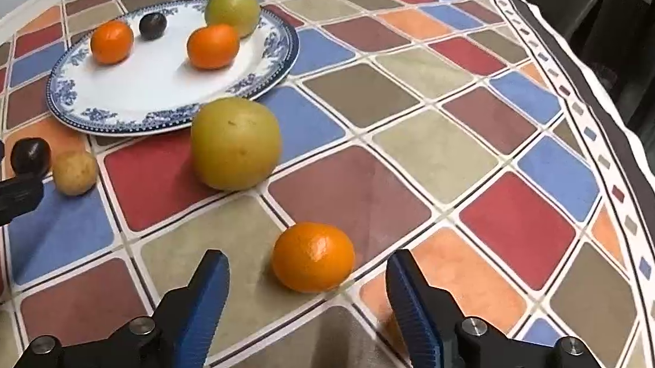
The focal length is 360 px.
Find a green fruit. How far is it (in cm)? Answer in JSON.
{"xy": [236, 140], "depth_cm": 16.2}
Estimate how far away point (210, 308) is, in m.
0.100
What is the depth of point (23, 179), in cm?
12.6
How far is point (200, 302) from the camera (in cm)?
9.0
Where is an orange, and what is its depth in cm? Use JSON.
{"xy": [313, 257], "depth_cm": 14.2}
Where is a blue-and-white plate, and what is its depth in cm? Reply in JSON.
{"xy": [152, 93], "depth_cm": 24.4}
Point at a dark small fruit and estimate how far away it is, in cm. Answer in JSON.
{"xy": [30, 158], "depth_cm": 17.1}
